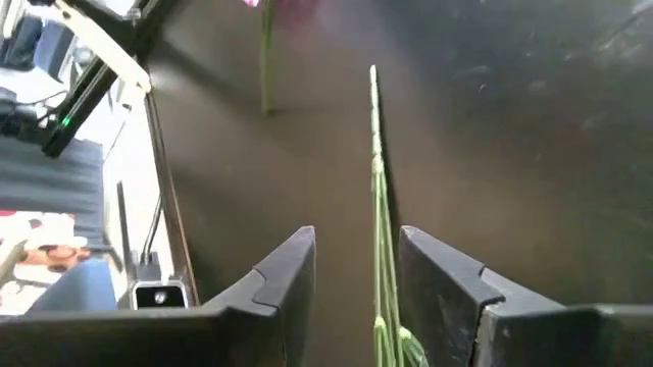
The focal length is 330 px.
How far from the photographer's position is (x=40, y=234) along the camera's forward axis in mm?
1846

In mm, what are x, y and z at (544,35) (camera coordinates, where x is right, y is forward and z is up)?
(122, 189, 86)

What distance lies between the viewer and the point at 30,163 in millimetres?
2019

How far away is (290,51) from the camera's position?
0.31m

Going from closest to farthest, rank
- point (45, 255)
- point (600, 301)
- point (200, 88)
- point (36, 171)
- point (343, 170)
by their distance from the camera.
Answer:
point (600, 301) → point (343, 170) → point (200, 88) → point (45, 255) → point (36, 171)

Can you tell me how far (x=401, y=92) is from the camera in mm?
232

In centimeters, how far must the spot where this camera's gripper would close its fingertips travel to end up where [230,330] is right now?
7.7

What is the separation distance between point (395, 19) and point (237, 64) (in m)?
0.18

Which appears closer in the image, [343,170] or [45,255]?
[343,170]

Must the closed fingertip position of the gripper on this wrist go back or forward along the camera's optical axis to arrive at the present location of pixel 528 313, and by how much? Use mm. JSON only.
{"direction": "back", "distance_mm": 56}

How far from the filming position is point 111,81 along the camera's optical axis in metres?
0.54

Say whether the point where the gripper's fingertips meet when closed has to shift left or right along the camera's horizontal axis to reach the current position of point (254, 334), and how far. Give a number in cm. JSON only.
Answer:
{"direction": "left", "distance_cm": 2.1}

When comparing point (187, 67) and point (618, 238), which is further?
point (187, 67)

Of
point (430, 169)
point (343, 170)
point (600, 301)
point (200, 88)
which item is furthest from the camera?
point (200, 88)

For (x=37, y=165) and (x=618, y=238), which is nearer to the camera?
(x=618, y=238)

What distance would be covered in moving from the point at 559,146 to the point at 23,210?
8.274 feet

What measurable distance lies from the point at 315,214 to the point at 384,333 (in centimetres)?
9.5

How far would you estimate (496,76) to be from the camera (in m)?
0.20

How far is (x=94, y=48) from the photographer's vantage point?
44.9 centimetres

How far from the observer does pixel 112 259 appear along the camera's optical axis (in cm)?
205.7

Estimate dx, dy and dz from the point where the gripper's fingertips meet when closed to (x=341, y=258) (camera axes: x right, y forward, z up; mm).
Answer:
(-4, 117, -32)

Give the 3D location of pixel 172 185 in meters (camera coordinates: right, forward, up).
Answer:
(-0.176, 0.364, -0.001)

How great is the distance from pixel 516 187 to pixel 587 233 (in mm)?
38

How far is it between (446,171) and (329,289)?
0.358 feet

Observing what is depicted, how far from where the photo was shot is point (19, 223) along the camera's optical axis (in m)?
1.80

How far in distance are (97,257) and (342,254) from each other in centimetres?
235.8

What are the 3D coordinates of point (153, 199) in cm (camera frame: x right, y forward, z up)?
(-20.5, 37.7, -1.7)
